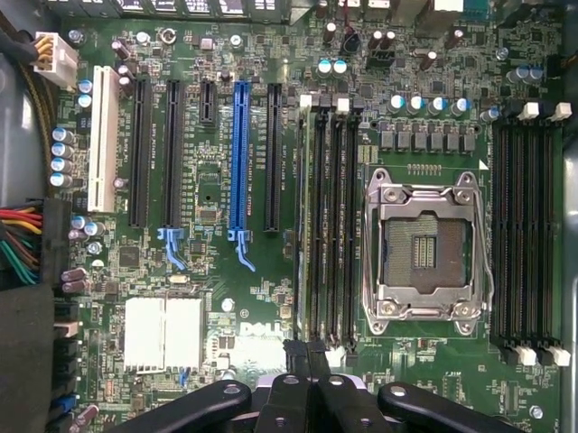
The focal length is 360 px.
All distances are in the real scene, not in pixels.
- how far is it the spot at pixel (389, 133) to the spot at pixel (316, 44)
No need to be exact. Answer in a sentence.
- The actual distance between the spot at pixel (389, 133) and the spot at pixel (316, 44) is close to 7 cm.
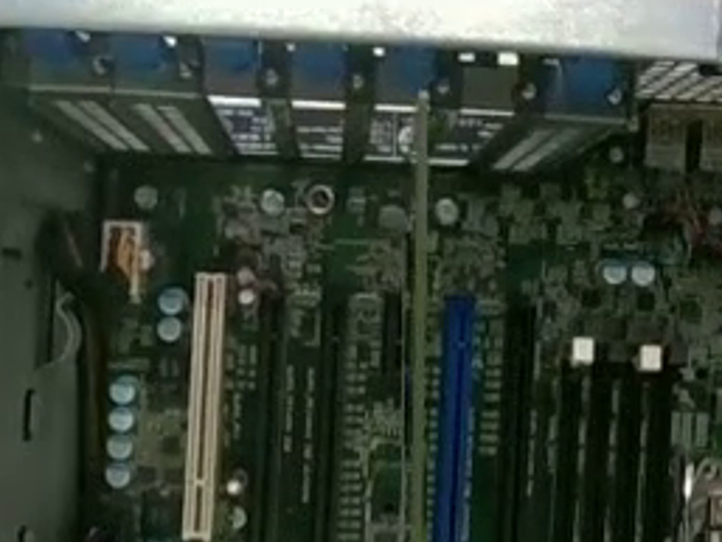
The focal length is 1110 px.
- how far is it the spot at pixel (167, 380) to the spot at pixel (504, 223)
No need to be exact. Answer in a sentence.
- The actual distance between the spot at pixel (167, 380) and the spot at pixel (504, 223) is close to 12 cm.
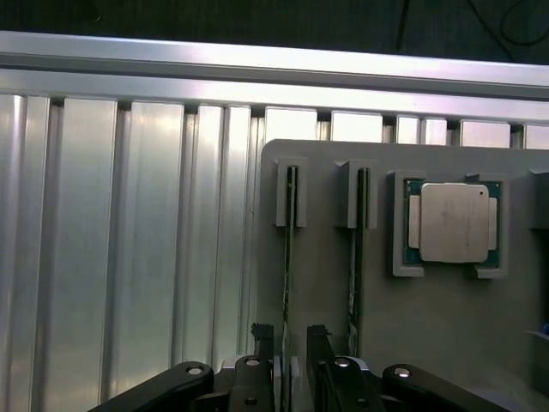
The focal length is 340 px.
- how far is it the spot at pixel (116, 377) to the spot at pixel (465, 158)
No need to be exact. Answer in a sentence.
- The actual distance between the spot at pixel (116, 377) and the spot at pixel (465, 158) is close to 24 cm.
